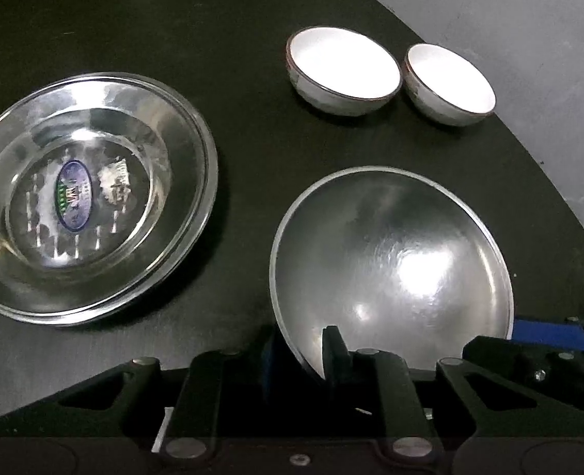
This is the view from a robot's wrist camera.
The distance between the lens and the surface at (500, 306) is 18 cm.
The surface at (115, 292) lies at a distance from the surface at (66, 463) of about 12 cm.
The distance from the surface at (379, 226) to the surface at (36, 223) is 20 cm.
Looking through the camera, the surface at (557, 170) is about 31 cm away.
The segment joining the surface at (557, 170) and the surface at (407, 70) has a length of 18 cm.
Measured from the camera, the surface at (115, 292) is 16 cm away.
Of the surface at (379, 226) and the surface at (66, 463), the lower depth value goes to the surface at (66, 463).
